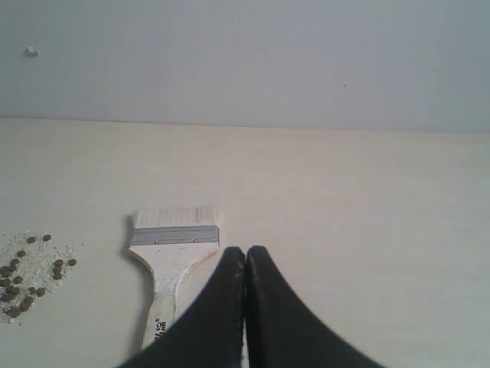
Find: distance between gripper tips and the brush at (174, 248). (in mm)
about 299 millimeters
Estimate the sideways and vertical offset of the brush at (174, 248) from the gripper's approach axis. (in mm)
72 millimeters to the left, 148 millimeters down
